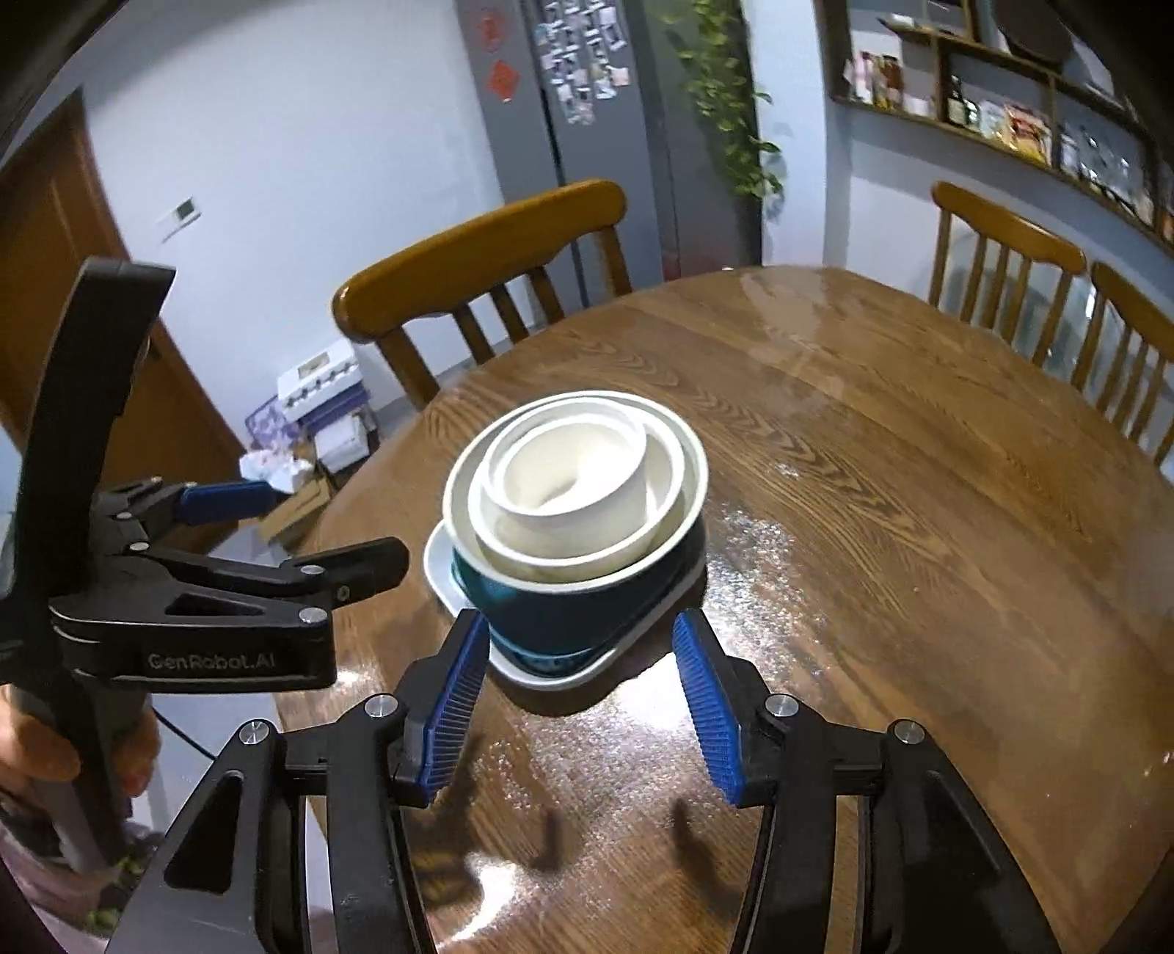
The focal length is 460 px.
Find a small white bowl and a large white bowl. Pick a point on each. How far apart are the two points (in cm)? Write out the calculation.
Small white bowl: at (662, 472), depth ≈ 18.7 cm
Large white bowl: at (454, 508), depth ≈ 19.0 cm
Difference in the image plane ≈ 8.9 cm
Depth difference = 19.0 - 18.7 = 0.3 cm
Straight-line distance = sqrt(difference in the image plane^2 + depth difference^2) = sqrt(8.9^2 + 0.3^2) = 8.9 cm
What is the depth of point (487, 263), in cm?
45.3
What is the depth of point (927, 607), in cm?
18.7
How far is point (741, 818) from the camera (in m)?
0.147
